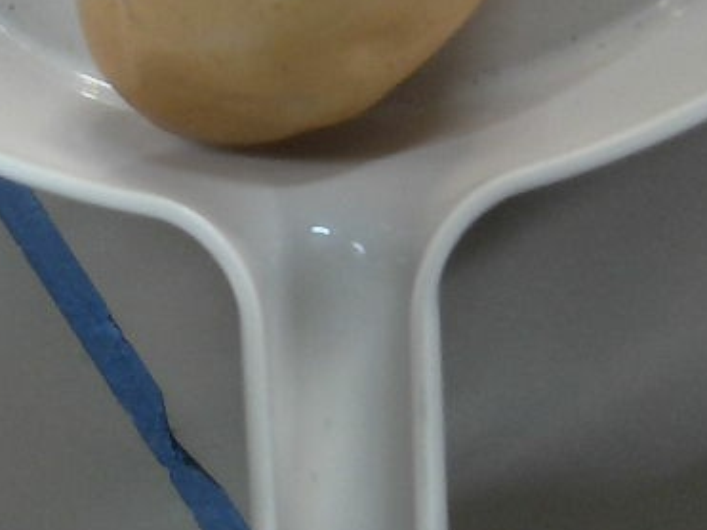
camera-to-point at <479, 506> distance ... 0.20m
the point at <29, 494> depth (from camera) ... 0.20m
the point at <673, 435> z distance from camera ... 0.19m
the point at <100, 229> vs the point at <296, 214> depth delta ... 0.05m
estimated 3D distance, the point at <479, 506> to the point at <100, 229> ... 0.11m
